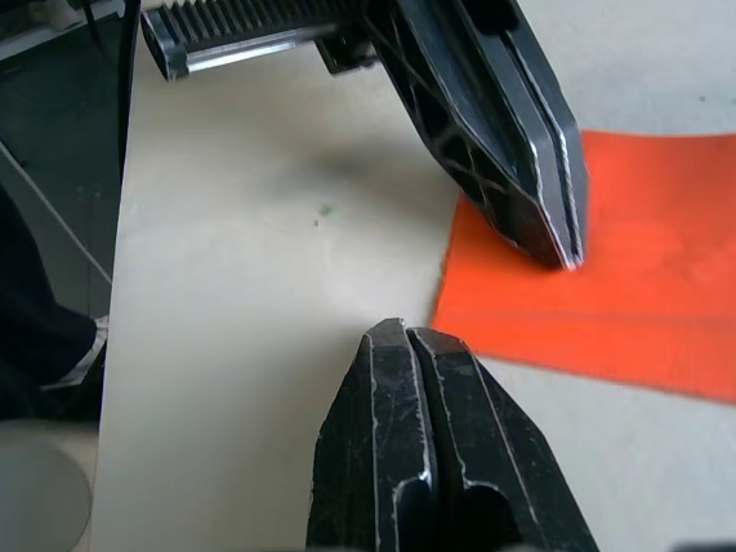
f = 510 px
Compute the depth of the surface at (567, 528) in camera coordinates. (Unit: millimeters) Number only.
55
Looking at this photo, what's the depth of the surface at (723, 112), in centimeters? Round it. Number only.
14
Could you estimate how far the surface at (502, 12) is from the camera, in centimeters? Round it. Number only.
11
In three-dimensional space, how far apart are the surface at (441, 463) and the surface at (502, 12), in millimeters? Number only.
95
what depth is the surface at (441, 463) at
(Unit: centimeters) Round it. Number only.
6
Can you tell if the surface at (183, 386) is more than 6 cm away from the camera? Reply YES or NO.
YES
